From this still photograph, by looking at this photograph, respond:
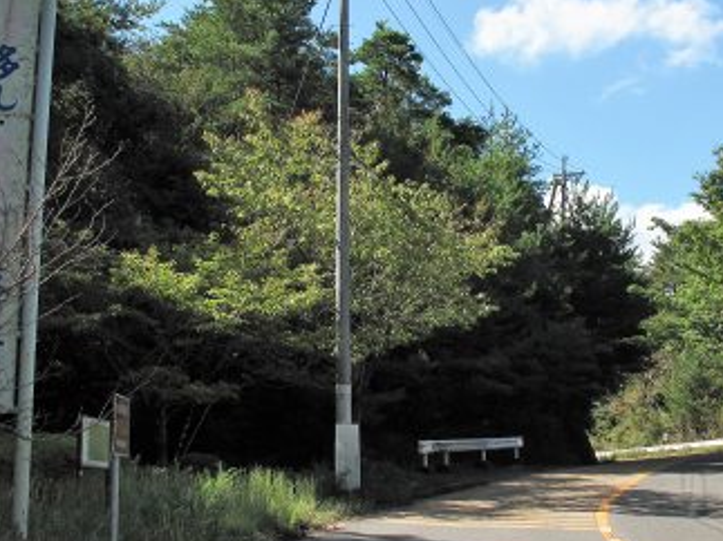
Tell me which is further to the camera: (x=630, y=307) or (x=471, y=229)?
(x=630, y=307)

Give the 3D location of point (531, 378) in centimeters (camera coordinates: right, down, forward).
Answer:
(547, 347, 3725)

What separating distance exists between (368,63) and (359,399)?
28300 mm

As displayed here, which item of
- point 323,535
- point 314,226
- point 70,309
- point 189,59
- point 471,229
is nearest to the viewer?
point 323,535

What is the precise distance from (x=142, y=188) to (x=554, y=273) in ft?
63.0

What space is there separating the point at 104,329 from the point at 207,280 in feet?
7.63

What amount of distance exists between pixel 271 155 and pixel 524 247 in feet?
51.6

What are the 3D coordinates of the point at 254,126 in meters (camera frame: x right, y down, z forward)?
(-2.61, -3.55, 28.82)

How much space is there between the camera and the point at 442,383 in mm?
34796

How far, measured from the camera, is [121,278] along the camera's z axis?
21114 millimetres

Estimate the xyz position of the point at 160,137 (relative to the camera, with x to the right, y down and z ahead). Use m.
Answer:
(-4.87, -3.25, 28.78)

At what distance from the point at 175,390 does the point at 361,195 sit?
6195mm

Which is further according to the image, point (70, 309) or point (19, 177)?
point (70, 309)

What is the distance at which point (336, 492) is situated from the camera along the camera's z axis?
21229 millimetres

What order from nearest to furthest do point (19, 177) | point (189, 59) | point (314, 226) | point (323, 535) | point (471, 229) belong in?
point (19, 177) < point (323, 535) < point (314, 226) < point (471, 229) < point (189, 59)

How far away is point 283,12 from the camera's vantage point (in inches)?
1606

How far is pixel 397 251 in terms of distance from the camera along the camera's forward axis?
2502 cm

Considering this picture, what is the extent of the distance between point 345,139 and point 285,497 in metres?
7.65

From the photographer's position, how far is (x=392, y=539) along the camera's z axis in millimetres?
15677

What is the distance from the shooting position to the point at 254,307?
21.5 metres

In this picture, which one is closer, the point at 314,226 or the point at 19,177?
the point at 19,177

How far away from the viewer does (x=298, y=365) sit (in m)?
26.1

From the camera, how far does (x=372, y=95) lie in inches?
1953
